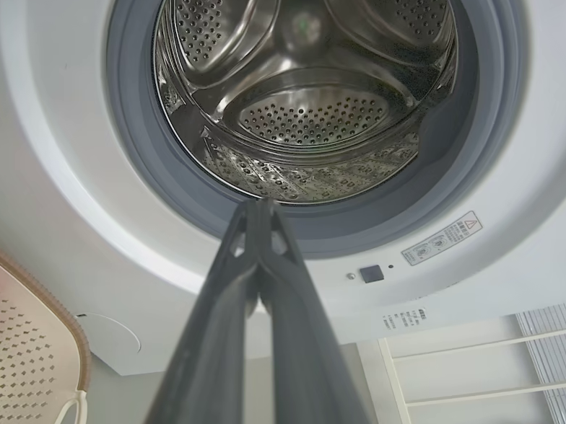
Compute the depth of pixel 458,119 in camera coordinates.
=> Roughly 33.2 cm from the viewpoint.
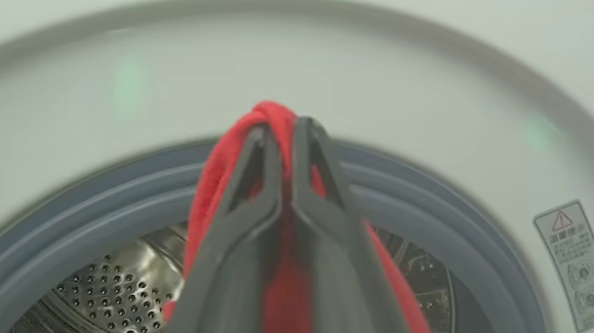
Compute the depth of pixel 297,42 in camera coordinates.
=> Roughly 20.9 cm from the viewpoint.
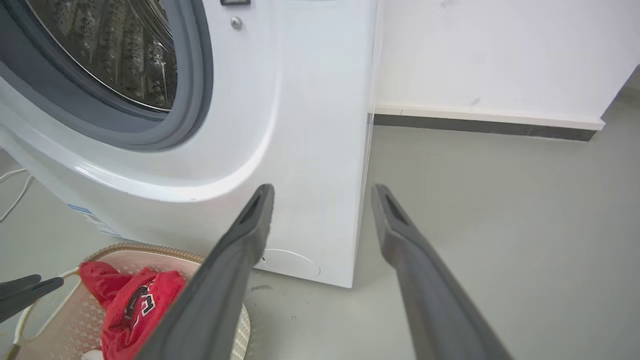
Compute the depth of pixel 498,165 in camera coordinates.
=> Roughly 68.7 cm from the viewpoint.
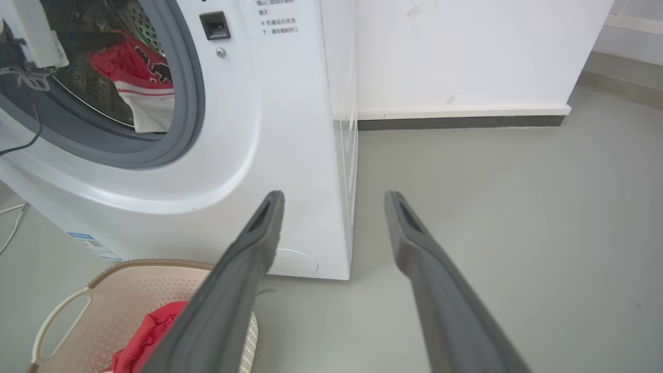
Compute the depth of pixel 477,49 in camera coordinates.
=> Roughly 70.9 cm from the viewpoint.
